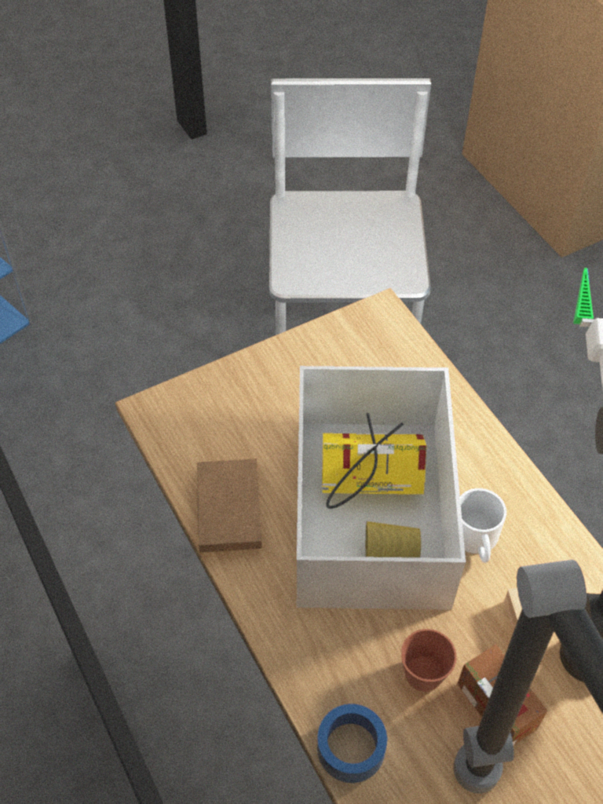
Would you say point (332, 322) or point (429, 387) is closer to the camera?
point (429, 387)

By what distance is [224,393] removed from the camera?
6.540 ft

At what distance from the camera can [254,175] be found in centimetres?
375.3

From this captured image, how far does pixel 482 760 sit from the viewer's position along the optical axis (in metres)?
1.451

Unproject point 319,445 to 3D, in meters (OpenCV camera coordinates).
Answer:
(0.034, 0.081, 1.920)

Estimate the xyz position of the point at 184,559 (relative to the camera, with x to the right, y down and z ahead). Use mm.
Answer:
(-321, 431, 2833)

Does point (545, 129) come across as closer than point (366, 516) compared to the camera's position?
No

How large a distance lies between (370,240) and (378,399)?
44.36 inches

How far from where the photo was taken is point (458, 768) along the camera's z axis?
1.542 metres

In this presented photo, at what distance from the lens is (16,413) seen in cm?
312.0

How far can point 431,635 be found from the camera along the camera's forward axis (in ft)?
5.360

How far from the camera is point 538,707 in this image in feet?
5.084

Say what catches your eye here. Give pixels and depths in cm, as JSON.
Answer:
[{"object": "mug", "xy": [481, 520], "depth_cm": 182.7}, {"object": "cup", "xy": [392, 541], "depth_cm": 172.9}]

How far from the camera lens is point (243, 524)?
5.883ft

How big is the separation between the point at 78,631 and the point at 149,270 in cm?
239.3

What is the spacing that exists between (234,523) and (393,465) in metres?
0.294

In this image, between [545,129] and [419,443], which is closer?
[419,443]

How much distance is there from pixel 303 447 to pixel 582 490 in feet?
4.380
